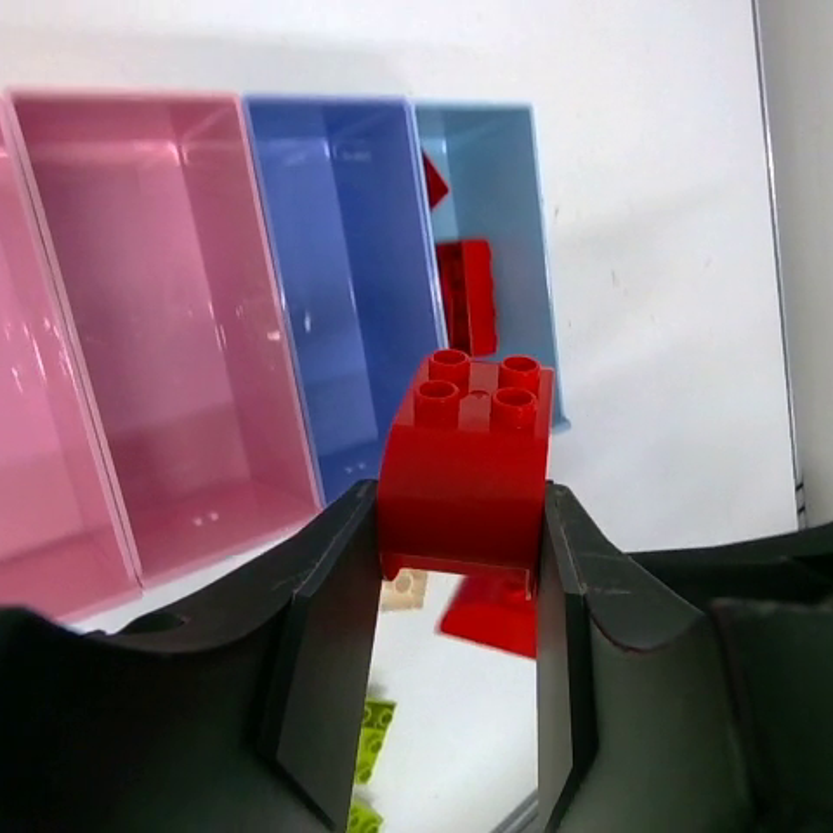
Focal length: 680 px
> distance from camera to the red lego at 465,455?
about 13.3 centimetres
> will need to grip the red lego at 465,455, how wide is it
about 3.2 centimetres
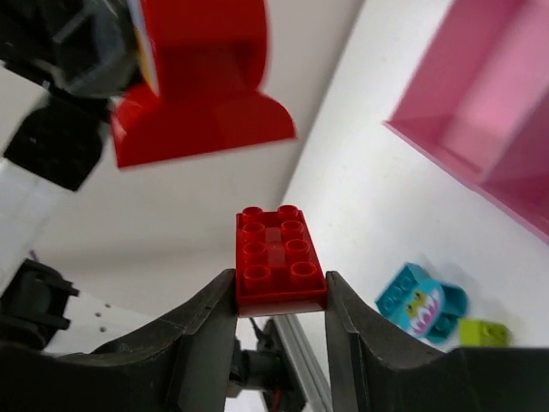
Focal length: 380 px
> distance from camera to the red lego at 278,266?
about 14.0 centimetres
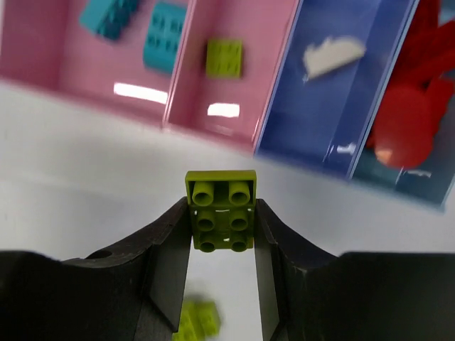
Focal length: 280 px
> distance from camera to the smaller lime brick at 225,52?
about 25.5 centimetres
